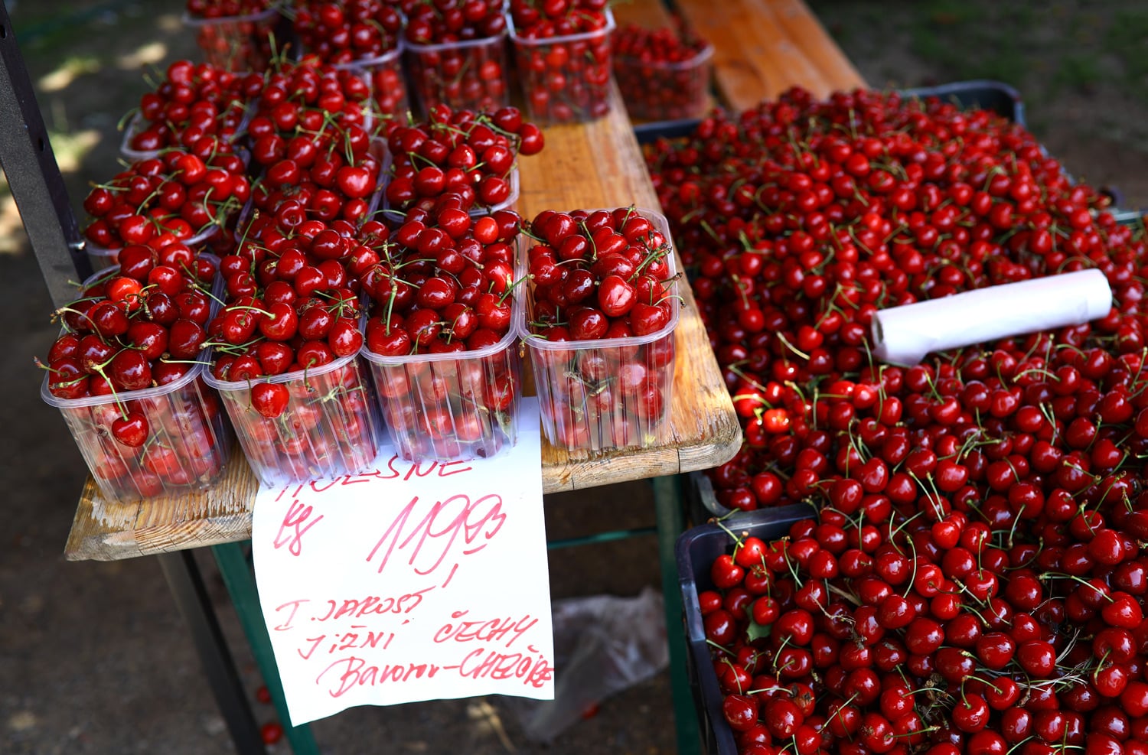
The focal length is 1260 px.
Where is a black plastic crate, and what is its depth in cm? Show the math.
Location: (954, 91)
Endpoints: (634, 132), (1019, 94)
Apparent size = √((1019 − 634)² + (132 − 94)²) = 387 px
Physical size ≈ 47.5 cm
Depth = focal length × physical size / apparent size = 1260 × 47.5 / 387 = 154.7 cm
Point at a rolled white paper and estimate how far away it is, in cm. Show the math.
Location: (989, 316)
Endpoints: (872, 339), (1111, 291)
Apparent size = √((1111 − 872)² + (339 − 291)²) = 244 px
Physical size ≈ 20.6 cm
Depth = focal length × physical size / apparent size = 1260 × 20.6 / 244 = 106.4 cm
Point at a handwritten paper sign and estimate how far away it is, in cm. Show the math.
Location: (410, 580)
Endpoints: (265, 619), (546, 544)
Apparent size = √((546 − 265)² + (619 − 544)²) = 291 px
Physical size ≈ 20.6 cm
Depth = focal length × physical size / apparent size = 1260 × 20.6 / 291 = 89.2 cm
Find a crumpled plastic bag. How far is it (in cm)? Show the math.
Location: (596, 656)
Endpoints: (525, 732), (659, 592)
Apparent size = √((659 − 525)² + (732 − 592)²) = 194 px
Physical size ≈ 22.1 cm
Depth = focal length × physical size / apparent size = 1260 × 22.1 / 194 = 143.5 cm
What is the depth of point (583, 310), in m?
0.835
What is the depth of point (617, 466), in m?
0.900
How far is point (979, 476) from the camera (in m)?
0.992
